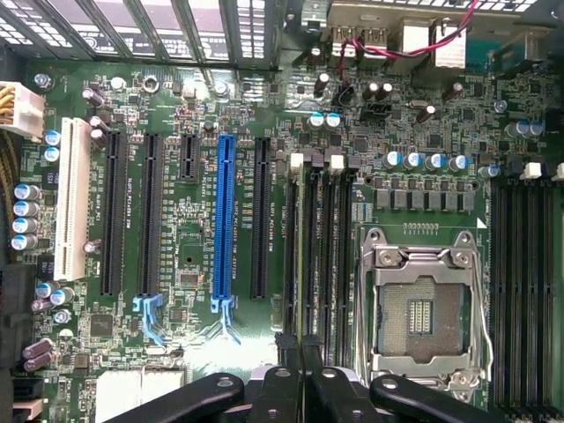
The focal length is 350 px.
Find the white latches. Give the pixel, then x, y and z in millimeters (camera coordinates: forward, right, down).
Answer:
(297, 159), at (187, 9, -30)

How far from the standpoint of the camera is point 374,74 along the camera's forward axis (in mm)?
209

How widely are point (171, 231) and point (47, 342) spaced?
3.60 inches

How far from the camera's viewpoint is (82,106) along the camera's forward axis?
0.20 meters

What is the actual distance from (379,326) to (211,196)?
0.12 metres

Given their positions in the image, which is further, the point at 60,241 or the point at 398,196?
the point at 398,196

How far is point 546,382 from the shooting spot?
21.0 centimetres

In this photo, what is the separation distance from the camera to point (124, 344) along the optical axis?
0.642 feet

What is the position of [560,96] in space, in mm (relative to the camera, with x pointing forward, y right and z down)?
(219, 178, -76)

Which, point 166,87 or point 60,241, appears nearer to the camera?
point 60,241

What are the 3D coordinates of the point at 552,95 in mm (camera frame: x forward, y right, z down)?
(219, 173, -77)

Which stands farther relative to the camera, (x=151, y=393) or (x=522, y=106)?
(x=522, y=106)

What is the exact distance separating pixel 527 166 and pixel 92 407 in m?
0.28

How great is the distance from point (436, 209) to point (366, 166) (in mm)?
49

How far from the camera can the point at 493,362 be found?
207 mm

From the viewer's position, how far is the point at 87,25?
167 mm

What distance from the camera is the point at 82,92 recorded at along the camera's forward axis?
19.9cm

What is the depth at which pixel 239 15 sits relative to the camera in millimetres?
154
